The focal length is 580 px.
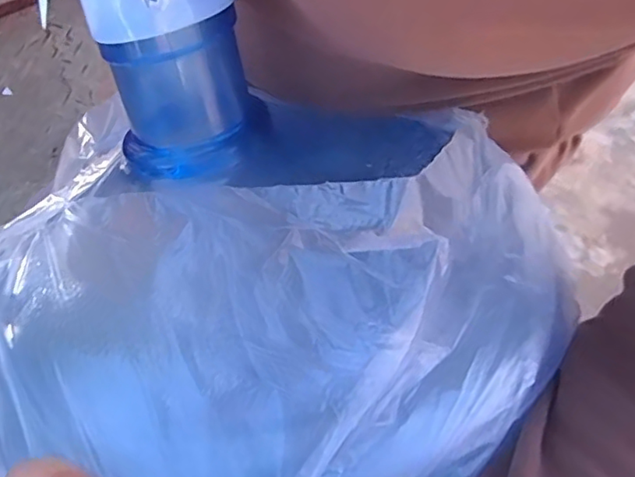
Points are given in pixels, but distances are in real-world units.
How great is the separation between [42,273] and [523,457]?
16.9cm

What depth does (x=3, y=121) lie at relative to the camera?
70.9cm

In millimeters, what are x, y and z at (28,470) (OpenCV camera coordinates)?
(-86, 69, 166)

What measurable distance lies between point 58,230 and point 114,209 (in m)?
0.034

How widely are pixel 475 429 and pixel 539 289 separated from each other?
2.16 inches

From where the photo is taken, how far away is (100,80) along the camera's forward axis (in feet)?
2.404

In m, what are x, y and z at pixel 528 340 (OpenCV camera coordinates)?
(0.062, 0.030, 0.201)

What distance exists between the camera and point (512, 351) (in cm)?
19.7

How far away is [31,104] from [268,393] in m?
0.707

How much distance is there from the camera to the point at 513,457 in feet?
0.623

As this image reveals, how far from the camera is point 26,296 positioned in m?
0.203

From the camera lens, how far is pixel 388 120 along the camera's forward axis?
0.272 metres

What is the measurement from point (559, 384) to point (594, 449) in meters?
0.022

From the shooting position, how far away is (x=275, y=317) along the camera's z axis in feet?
0.543

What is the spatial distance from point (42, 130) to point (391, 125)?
0.595 metres

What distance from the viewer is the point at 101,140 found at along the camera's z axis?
284 millimetres

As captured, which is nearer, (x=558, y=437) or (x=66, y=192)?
(x=558, y=437)

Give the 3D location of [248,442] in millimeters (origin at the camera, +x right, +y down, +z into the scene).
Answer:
(-21, 56, 168)

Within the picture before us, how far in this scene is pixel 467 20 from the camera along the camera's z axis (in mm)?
162
